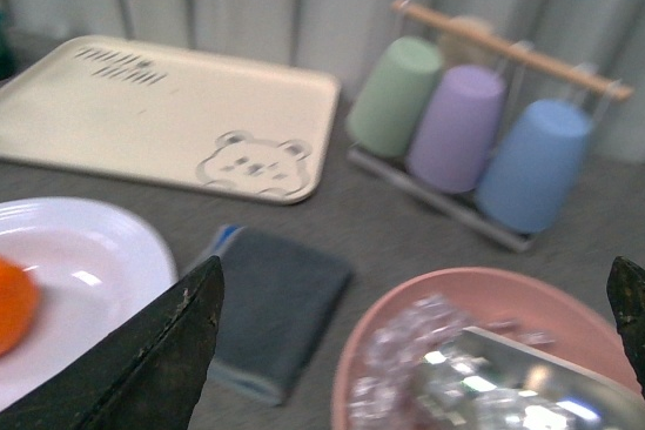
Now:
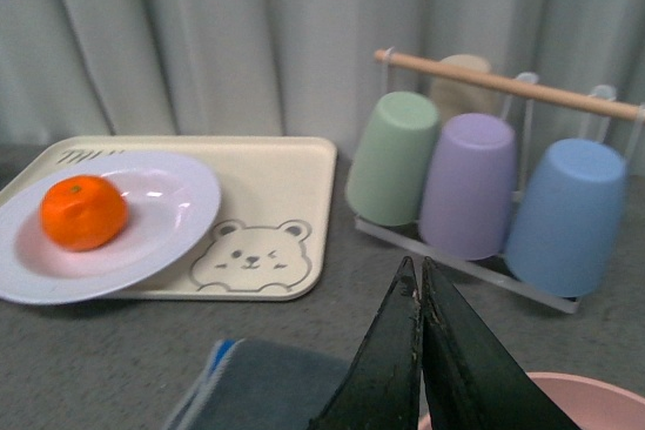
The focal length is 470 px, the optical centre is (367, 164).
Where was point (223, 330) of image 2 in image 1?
[227, 219]
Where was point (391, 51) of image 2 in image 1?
[409, 1]
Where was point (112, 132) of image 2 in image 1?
[130, 36]
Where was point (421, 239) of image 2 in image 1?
[407, 170]
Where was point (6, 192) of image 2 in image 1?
[26, 76]
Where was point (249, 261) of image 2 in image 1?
[252, 168]
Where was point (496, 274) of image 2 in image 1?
[466, 208]
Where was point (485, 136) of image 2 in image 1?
[478, 86]
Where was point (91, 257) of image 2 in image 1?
[110, 143]
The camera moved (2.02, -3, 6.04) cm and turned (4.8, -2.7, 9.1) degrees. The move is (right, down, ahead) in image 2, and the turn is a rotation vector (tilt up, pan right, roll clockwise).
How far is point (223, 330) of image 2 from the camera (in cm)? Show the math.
Match in image 1: (227, 219)
Lens distortion: small
Corrected for the turn = (227, 219) rotated by (-4.8, 2.7, -9.1) degrees = (262, 278)
Parallax in y = 278 − 330 = -52 px
Pixels from centre = 278 − 164 = 114 px
Depth = (focal length × move down − pixels from centre × move ahead) ÷ parallax = (470 × (-3) − 114 × 6.04) ÷ (-52) = (-1410 − 688.56) ÷ (-52) = -2098.56 ÷ (-52) = 40.4 cm
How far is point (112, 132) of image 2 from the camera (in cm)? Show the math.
Match in image 1: (130, 36)
Lens distortion: small
Corrected for the turn = (130, 36) rotated by (-4.8, 2.7, -9.1) degrees = (147, 115)
Parallax in x = 147 − 112 = 35 px
Pixels from centre = 147 − 367 = -220 px
Depth = (focal length × move right − pixels from centre × move ahead) ÷ parallax = (470 × 2.02 − (-220) × 6.04) ÷ 35 = (949.4 − (-1328.8)) ÷ 35 = 2278.2 ÷ 35 = 65.1 cm
